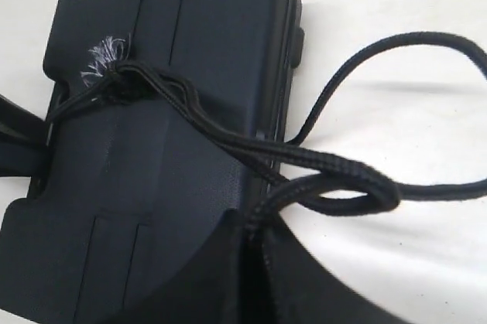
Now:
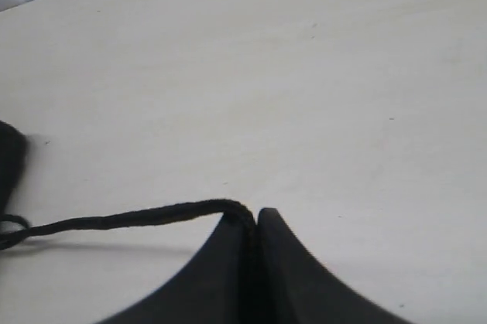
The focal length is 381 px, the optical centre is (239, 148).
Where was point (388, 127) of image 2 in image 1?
out of view
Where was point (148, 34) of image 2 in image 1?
out of view
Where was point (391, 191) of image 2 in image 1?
out of view
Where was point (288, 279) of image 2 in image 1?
on the gripper
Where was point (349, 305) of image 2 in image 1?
on the gripper
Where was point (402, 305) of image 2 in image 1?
out of view
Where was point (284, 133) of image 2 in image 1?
out of view
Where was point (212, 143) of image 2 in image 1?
out of view
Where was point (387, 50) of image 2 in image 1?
out of view
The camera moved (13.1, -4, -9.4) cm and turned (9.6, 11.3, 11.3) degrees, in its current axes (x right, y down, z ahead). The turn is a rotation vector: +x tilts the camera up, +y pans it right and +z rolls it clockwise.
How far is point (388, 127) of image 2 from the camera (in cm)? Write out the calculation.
Match in image 1: out of view, so can't triangulate
Depth ≈ 32.7 cm
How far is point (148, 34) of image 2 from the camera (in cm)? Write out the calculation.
Match in image 1: out of view, so can't triangulate
Depth ≈ 45.5 cm
